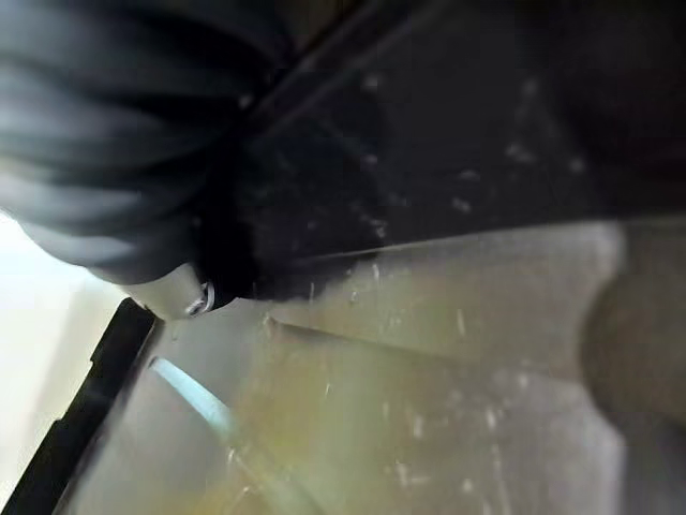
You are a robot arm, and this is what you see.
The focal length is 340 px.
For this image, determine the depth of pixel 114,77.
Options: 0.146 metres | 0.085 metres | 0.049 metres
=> 0.049 metres
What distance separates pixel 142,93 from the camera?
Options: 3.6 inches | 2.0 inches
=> 2.0 inches
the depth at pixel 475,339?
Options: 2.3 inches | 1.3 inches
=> 2.3 inches
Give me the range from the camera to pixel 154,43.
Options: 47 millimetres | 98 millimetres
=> 47 millimetres
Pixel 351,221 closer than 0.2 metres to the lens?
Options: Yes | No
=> Yes
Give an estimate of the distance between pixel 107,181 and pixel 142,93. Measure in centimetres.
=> 1.8 centimetres.
